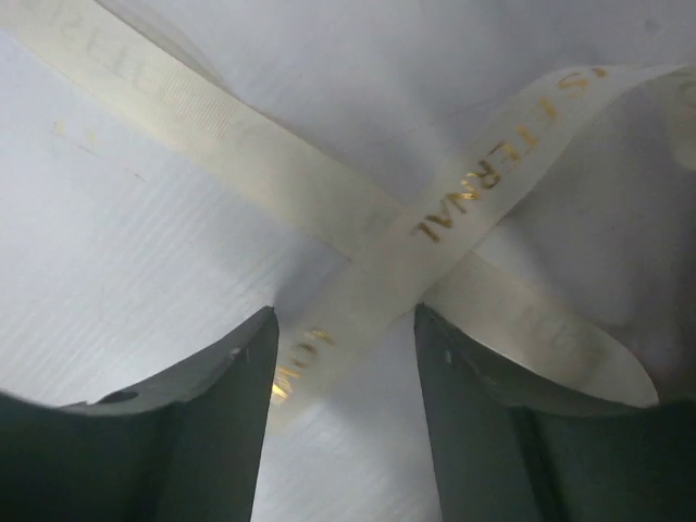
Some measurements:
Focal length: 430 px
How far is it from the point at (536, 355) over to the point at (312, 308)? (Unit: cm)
It's about 8.5 cm.
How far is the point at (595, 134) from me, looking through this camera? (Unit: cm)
I'd say 14.4 cm.
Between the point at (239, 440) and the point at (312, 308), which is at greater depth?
The point at (312, 308), I'd say.
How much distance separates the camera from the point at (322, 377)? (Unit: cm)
It's roughly 15.9 cm from the lens.
